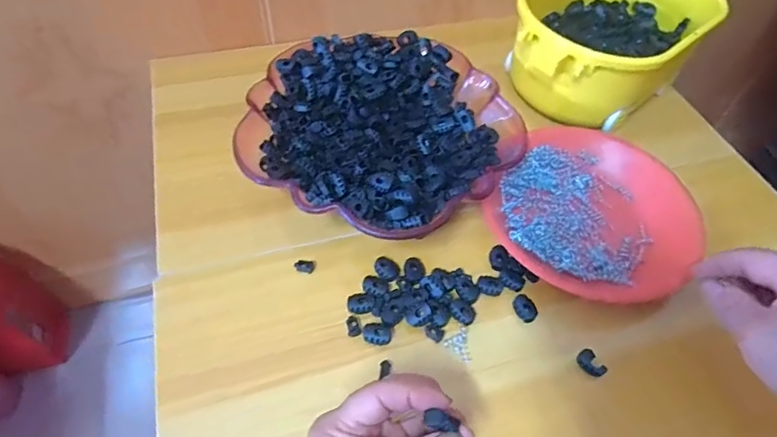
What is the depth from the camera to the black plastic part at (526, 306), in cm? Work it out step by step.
Opposite edges: (514, 297), (535, 318)
Physical size across the line of sight ≈ 2.4 cm
Size in pixels = √((535 - 514)² + (318 - 297)²) = 30 px
Focal length ≈ 490 px
Distance from the camera = focal length · physical size / size in pixels = 490 · 2.4 / 30 = 39.2 cm
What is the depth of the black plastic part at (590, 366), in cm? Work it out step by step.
Opposite edges: (580, 351), (601, 376)
Physical size across the line of sight ≈ 2.5 cm
Size in pixels = √((601 - 580)² + (376 - 351)²) = 33 px
Distance from the camera = focal length · physical size / size in pixels = 490 · 2.5 / 33 = 37.1 cm
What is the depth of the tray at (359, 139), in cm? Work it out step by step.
Opposite edges: (232, 138), (526, 138)
Physical size across the line of sight ≈ 28.1 cm
Size in pixels = 526 - 232 = 294 px
Distance from the camera = focal length · physical size / size in pixels = 490 · 28.1 / 294 = 46.8 cm
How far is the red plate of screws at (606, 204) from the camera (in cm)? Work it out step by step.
Opposite edges: (517, 163), (689, 278)
Physical size across the line of sight ≈ 19.0 cm
Size in pixels = √((689 - 517)² + (278 - 163)²) = 207 px
Distance from the camera = focal length · physical size / size in pixels = 490 · 19.0 / 207 = 45.0 cm
